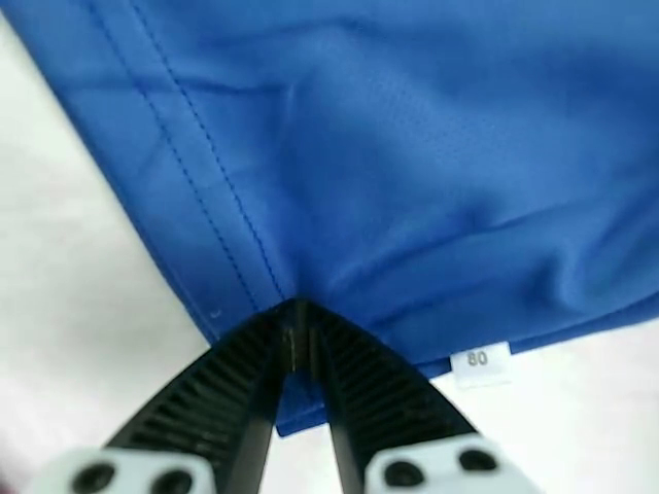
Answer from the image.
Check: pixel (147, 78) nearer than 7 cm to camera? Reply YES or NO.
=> NO.
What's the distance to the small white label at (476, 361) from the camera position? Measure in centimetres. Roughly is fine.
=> 13 cm.
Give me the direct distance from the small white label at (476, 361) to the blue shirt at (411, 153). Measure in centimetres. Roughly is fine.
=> 6 cm.
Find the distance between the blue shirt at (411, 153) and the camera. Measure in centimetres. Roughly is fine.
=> 11 cm.
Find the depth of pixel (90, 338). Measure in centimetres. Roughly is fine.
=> 13 cm.
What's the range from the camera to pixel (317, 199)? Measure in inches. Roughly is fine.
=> 5 in.
